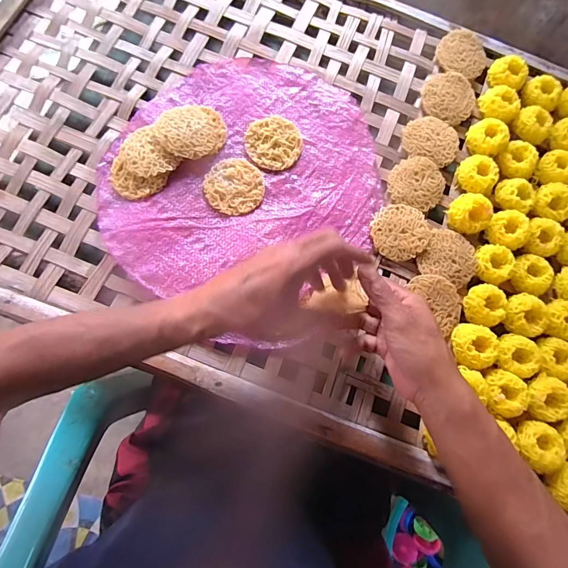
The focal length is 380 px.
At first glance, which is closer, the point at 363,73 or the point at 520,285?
the point at 520,285

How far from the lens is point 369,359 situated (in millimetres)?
438

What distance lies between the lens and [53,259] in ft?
1.498

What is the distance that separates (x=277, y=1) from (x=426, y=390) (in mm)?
561

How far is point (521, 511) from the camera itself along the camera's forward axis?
0.297 m

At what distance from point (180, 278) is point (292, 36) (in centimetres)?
38.1

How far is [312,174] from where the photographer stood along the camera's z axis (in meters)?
0.488

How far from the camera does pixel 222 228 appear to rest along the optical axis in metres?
0.464

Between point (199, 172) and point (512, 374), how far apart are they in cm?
44.1

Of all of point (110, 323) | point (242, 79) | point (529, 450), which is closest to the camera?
point (110, 323)

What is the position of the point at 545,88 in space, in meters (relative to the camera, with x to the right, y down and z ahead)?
(0.367, -0.274, 0.518)

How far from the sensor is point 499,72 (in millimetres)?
511

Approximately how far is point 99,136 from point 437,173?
44.2cm

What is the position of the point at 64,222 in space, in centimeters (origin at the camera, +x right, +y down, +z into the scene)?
(-27.0, -7.6, 46.8)

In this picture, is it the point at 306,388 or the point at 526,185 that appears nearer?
the point at 306,388

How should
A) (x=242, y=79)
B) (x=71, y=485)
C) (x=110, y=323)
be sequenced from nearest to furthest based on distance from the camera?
(x=110, y=323) → (x=71, y=485) → (x=242, y=79)

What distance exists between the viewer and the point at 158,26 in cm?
52.8

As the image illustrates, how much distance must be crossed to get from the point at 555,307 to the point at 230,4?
0.599 meters

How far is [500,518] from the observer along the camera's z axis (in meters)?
0.304

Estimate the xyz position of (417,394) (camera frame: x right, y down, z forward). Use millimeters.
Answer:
(120, 99, 340)

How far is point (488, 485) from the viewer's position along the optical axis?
1.014ft
